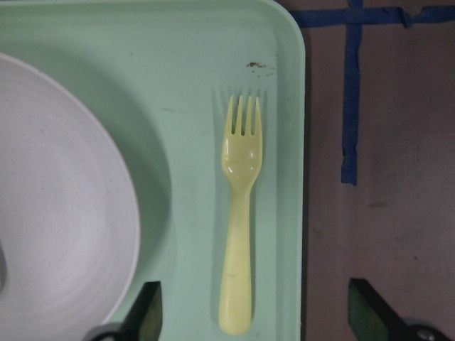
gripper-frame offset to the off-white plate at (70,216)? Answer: Left: 11.4 centimetres, then up: 2.4 centimetres, then forward: 5.3 centimetres
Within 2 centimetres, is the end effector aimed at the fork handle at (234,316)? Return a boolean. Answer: False
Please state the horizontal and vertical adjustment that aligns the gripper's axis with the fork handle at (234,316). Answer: Left: 0.8 centimetres, then down: 4.6 centimetres
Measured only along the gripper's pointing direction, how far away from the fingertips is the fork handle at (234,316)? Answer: ~5.7 centimetres
